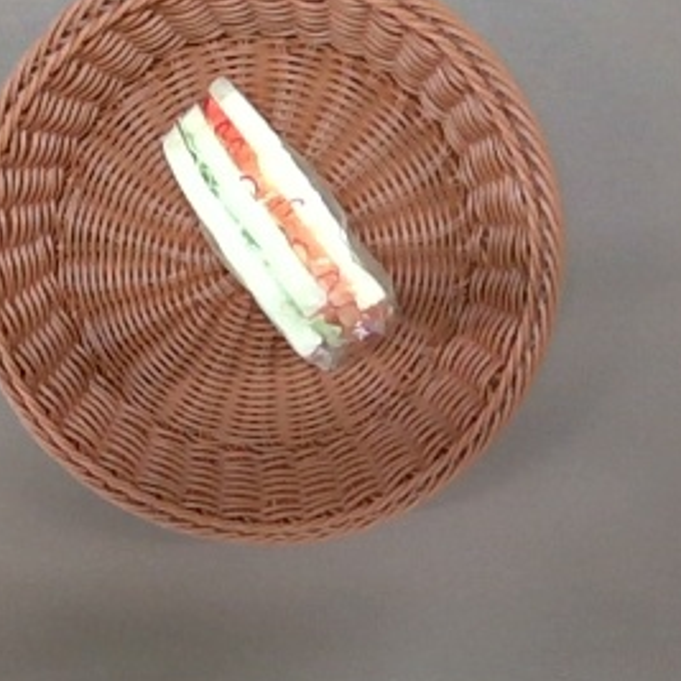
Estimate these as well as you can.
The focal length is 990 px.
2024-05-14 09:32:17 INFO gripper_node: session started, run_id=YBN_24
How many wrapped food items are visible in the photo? One wrapped item
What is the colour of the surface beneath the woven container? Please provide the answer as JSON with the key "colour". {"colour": "grey"}
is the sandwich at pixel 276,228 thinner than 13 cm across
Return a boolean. true
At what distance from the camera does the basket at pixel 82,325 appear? That's 54.5 cm.
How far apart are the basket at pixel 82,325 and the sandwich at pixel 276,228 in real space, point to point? Roughly 15.5 cm.
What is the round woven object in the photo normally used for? It is normally used for holding or carrying items such as food.
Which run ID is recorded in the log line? YBN_24
